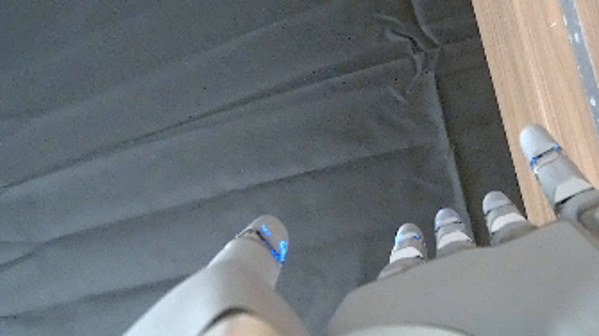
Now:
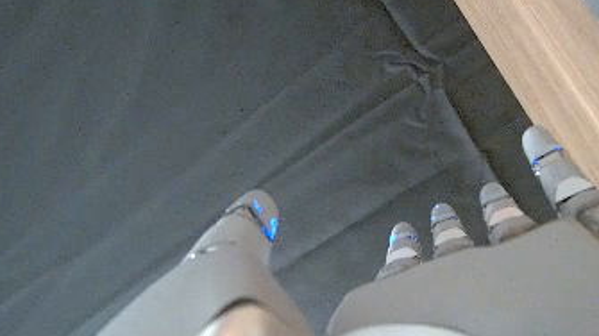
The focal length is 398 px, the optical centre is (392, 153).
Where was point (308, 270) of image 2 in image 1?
[261, 199]
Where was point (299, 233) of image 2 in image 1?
[260, 163]
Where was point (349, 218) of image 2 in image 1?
[312, 164]
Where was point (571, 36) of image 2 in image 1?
[554, 69]
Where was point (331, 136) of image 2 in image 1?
[316, 81]
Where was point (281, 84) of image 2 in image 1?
[281, 14]
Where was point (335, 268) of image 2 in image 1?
[287, 206]
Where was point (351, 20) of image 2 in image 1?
out of view
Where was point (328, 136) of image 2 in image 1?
[313, 80]
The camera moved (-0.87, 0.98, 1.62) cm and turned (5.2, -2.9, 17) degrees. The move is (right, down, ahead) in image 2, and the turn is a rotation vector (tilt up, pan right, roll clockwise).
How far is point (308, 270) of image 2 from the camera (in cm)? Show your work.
Same point in image 1: (261, 199)
Lens distortion: small, but non-square pixels can throw off triangulation
Depth by eye ≈ 49.1 cm
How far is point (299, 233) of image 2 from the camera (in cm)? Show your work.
Same point in image 1: (260, 163)
Lens distortion: small, but non-square pixels can throw off triangulation
Depth by eye ≈ 50.2 cm
